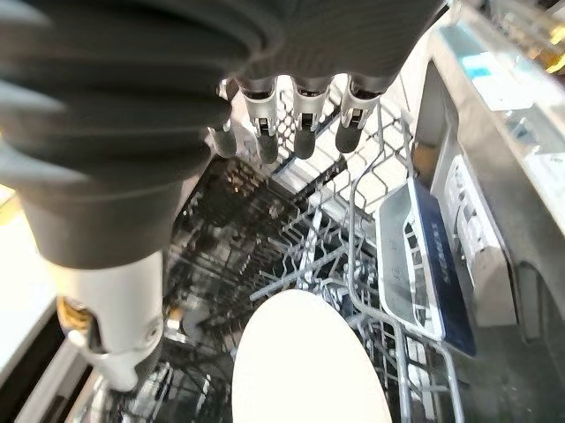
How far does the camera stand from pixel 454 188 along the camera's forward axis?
238 millimetres

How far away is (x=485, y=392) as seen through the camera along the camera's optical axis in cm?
23.1

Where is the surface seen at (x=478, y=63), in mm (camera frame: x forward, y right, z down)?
(225, 169, -131)

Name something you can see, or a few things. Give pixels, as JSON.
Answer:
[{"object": "cutlery basket", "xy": [423, 256]}]

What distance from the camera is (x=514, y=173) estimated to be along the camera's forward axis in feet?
0.508

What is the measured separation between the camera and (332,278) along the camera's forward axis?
1.112 ft

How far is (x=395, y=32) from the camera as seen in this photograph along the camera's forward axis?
70mm

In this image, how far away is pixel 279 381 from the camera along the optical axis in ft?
0.859

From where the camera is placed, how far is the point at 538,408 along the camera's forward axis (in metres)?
0.191

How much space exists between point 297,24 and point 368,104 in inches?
2.96

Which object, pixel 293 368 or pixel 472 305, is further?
pixel 293 368

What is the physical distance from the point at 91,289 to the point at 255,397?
0.264m

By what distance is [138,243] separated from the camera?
62mm

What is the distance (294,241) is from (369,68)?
1.438 feet

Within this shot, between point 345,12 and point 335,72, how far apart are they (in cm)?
1.8

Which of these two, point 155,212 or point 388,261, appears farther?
point 388,261

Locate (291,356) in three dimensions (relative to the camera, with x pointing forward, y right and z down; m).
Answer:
(0.257, 0.020, 0.121)

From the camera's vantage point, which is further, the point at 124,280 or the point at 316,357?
the point at 316,357
